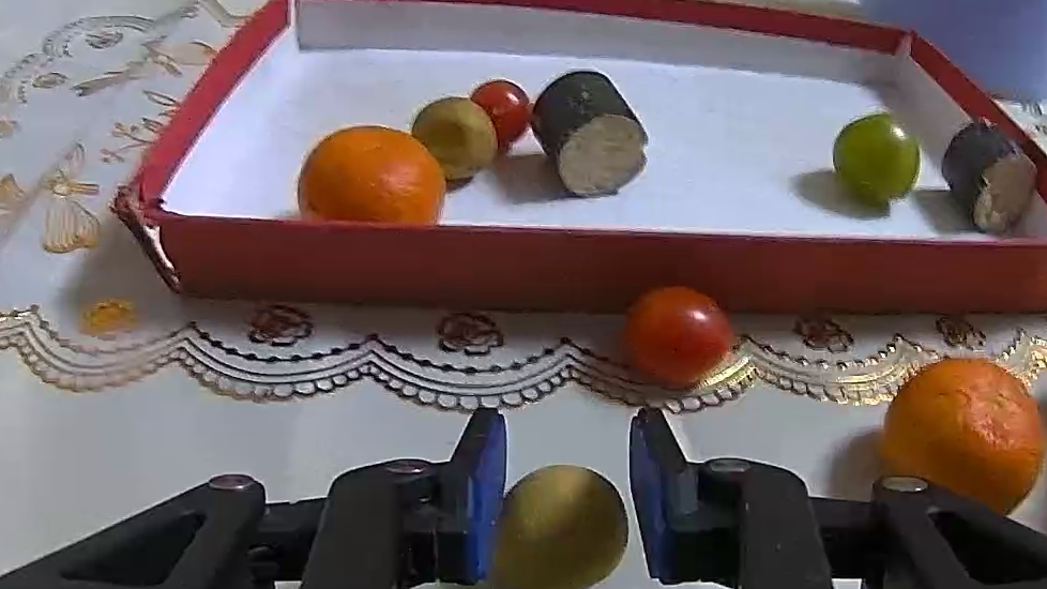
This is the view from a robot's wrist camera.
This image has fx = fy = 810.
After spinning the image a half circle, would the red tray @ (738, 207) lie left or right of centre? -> Left.
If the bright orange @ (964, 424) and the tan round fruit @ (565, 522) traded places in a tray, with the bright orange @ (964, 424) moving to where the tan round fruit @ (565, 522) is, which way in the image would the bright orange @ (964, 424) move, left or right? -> Left.
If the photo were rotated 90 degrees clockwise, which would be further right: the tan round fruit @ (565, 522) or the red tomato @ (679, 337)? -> The red tomato.
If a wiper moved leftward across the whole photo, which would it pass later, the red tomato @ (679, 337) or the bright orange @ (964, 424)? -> The red tomato.
